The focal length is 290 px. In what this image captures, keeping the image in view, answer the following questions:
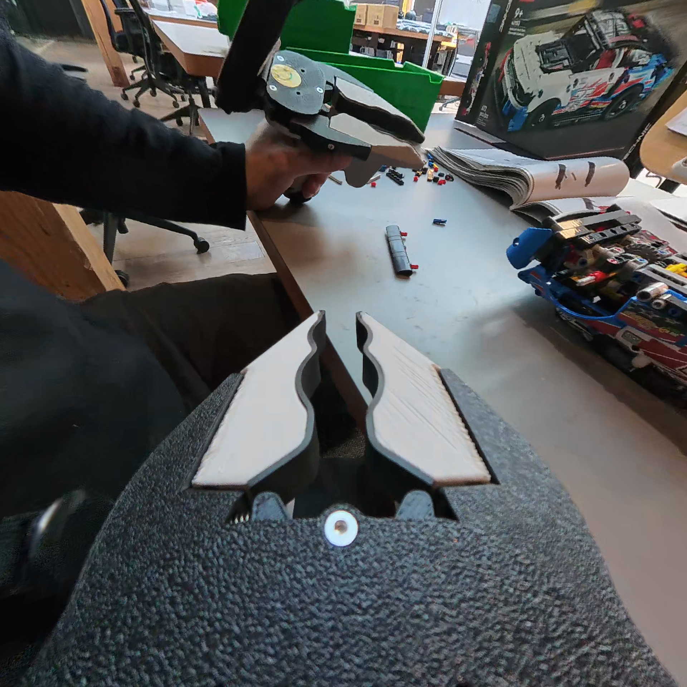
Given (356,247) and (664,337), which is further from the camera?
(356,247)

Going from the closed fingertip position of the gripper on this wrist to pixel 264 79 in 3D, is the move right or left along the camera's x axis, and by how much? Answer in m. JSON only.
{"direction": "left", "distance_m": 0.064}

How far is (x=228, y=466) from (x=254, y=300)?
30.8 centimetres

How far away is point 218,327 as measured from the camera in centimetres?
32.1

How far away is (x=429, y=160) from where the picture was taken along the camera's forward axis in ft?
1.747

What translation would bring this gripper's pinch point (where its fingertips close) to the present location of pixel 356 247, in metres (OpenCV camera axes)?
(0.014, -0.087, 0.150)

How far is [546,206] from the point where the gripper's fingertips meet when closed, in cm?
36.6

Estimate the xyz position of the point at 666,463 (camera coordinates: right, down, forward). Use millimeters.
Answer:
(194, 72, 173)

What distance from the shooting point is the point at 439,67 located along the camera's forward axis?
14.006 ft

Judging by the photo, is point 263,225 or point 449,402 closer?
point 449,402

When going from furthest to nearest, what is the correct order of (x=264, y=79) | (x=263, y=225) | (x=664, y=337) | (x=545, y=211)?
(x=545, y=211) > (x=263, y=225) > (x=264, y=79) > (x=664, y=337)

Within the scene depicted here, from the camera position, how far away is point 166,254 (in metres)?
1.383

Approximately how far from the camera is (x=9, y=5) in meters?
4.024

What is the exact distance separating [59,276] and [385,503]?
1030 millimetres

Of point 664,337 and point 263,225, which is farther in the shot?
point 263,225

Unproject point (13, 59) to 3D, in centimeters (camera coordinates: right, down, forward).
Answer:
(-25.3, -21.7, 22.1)

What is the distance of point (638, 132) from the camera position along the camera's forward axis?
0.475 metres

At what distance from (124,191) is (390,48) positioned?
3.714m

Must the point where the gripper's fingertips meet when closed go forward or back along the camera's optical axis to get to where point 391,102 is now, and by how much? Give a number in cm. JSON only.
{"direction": "forward", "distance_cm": 40.0}

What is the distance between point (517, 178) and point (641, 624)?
17.69 inches

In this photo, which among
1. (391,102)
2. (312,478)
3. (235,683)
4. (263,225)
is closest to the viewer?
(235,683)

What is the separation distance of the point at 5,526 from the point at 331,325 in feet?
0.601

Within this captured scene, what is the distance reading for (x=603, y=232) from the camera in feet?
0.730

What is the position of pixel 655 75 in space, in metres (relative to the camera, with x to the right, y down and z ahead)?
(0.480, -0.412, 0.443)

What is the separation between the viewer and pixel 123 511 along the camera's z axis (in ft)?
0.189

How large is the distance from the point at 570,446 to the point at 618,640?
16.5cm

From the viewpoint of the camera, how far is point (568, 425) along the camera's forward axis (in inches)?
7.25
